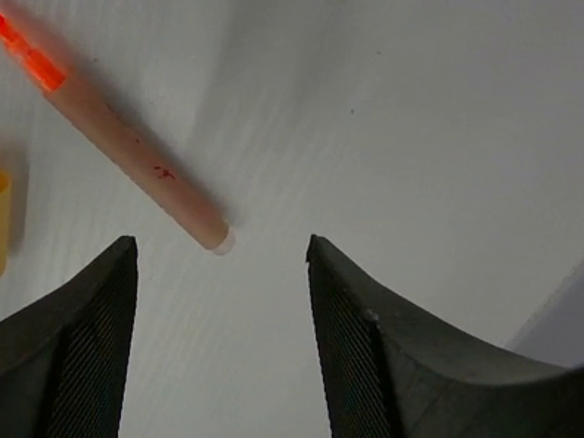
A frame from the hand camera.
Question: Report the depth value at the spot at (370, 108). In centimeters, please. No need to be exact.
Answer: 19 cm.

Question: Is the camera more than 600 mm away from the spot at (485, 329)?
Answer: No.

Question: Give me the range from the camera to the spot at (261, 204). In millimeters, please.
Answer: 201 mm.

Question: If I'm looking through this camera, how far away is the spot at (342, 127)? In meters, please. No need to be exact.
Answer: 0.19 m.

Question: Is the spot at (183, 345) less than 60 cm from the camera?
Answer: Yes.

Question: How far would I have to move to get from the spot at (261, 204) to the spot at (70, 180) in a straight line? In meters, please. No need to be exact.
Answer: 0.06 m.

